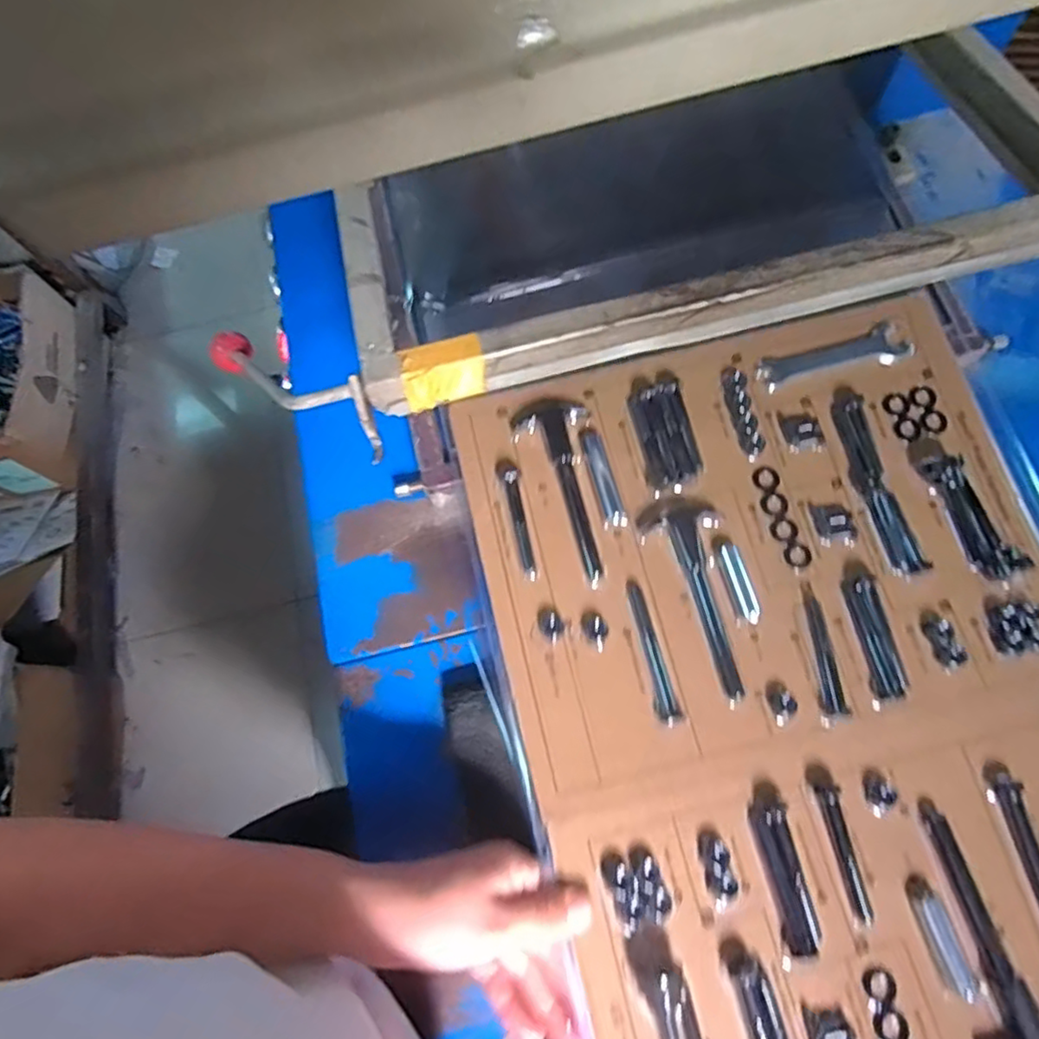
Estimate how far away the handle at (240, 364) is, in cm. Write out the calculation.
Opposite edges: (210, 343), (383, 448)
Physical span across the view ~ 13.1 cm
Span in pixels = sqrt((383 - 210)**2 + (448 - 343)**2) = 202 px
Focal length ~ 640 px
Distance = focal length * physical span / span in pixels = 640 * 13.1 / 202 = 41.5 cm
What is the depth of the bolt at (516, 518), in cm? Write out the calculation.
Opposite edges: (504, 458), (535, 578)
Physical span across the view ~ 8.8 cm
Span in pixels = sqrt((535 - 504)**2 + (578 - 458)**2) = 124 px
Distance = focal length * physical span / span in pixels = 640 * 8.8 / 124 = 45.4 cm
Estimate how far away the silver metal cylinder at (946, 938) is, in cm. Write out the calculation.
Opposite edges: (912, 873), (970, 1004)
Physical span across the view ~ 8.3 cm
Span in pixels = sqrt((970 - 912)**2 + (1004 - 873)**2) = 143 px
Distance = focal length * physical span / span in pixels = 640 * 8.3 / 143 = 37.1 cm
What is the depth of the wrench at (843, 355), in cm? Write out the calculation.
Opposite edges: (762, 383), (904, 340)
Physical span across the view ~ 11.4 cm
Span in pixels = sqrt((904 - 762)**2 + (383 - 340)**2) = 148 px
Distance = focal length * physical span / span in pixels = 640 * 11.4 / 148 = 49.3 cm
